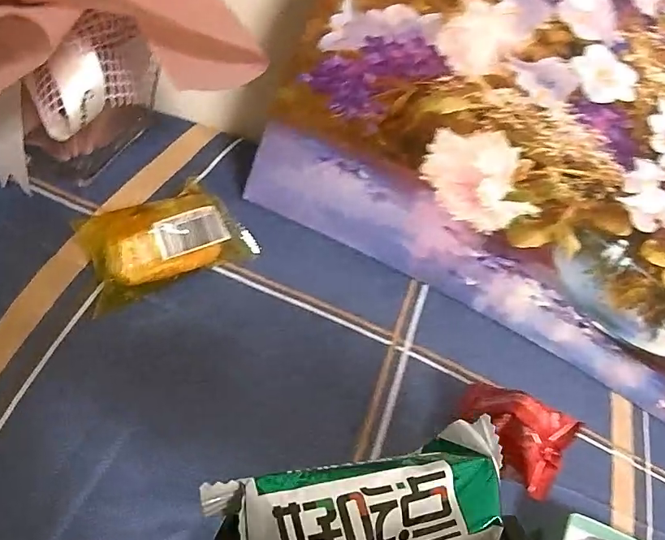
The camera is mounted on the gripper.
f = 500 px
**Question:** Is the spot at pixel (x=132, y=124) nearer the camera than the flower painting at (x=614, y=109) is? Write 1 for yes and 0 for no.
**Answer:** 0

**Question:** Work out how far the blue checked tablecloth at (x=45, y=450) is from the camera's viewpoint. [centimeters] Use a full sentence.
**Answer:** Looking through the camera, the blue checked tablecloth at (x=45, y=450) is about 21.7 centimeters away.

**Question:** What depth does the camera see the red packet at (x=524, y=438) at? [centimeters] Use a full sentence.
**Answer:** The red packet at (x=524, y=438) has a depth from the camera of 25.3 centimeters.

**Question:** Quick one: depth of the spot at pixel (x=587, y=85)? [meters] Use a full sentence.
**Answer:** The distance between the lens and the spot at pixel (x=587, y=85) is 0.280 meters.

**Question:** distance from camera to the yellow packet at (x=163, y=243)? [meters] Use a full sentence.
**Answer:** Measured from the camera, the yellow packet at (x=163, y=243) is 0.286 meters away.

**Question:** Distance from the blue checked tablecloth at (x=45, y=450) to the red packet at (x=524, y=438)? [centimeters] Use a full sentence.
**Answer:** Going straight from the red packet at (x=524, y=438) to the blue checked tablecloth at (x=45, y=450) covers 26.4 centimeters.

